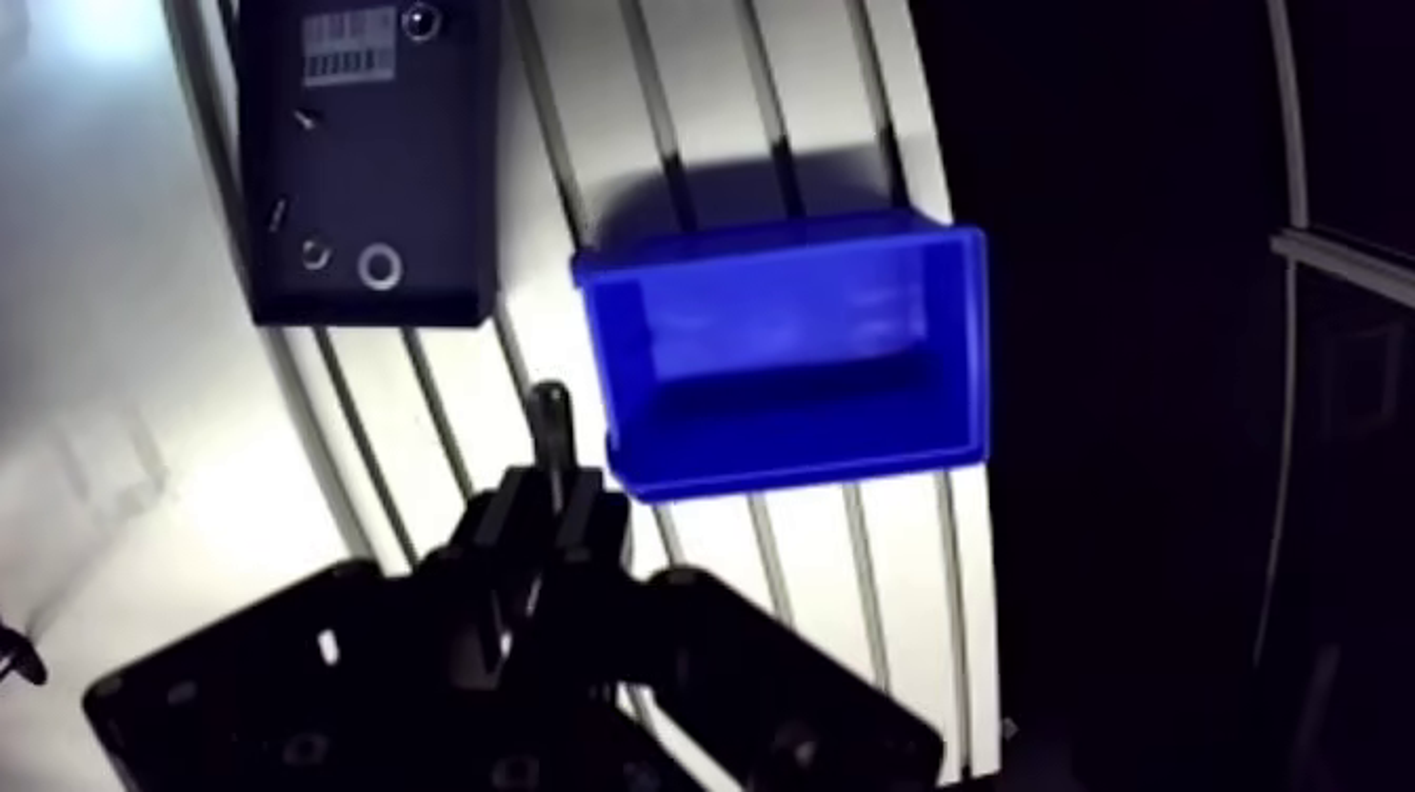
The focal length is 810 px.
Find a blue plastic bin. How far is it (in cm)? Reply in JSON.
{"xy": [788, 331], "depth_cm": 38.6}
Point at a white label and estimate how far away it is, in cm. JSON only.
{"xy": [350, 38], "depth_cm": 32.7}
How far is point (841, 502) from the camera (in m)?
0.422
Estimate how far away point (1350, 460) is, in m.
1.421
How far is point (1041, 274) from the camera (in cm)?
129.2
